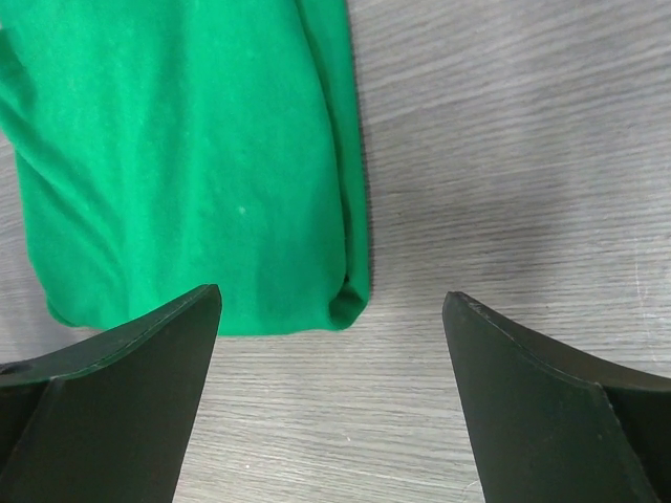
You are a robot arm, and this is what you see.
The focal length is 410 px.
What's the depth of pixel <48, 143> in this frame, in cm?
23.5 cm, roughly.
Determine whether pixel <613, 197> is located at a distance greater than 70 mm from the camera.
Yep
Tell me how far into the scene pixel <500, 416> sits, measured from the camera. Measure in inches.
Approximately 3.9 in.
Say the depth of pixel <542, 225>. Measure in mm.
About 154 mm.
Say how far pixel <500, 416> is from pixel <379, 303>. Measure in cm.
I'd say 9.3 cm.
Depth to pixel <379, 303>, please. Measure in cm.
The depth is 18.7 cm.
